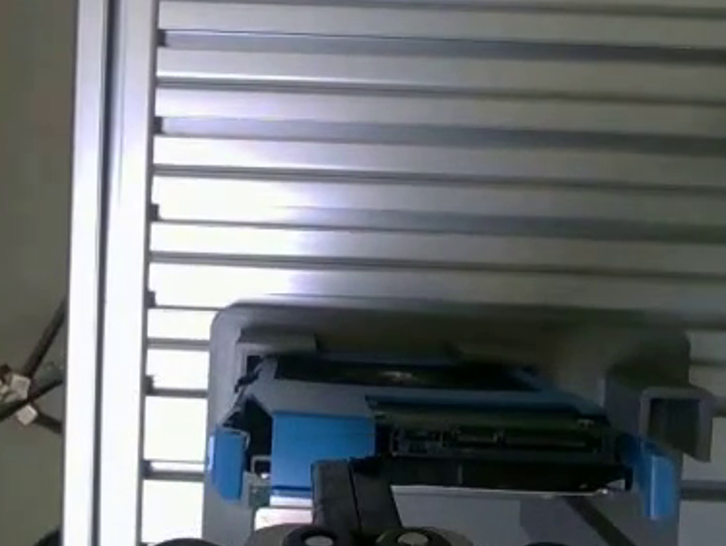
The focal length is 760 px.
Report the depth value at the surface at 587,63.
13.9 inches.

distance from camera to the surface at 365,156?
13.7 inches.

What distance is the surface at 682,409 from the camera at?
13.1 inches.

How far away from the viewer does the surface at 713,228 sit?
14.3 inches.

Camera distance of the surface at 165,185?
13.5 inches.

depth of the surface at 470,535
13.9 inches.

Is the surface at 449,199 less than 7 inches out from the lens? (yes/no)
No.

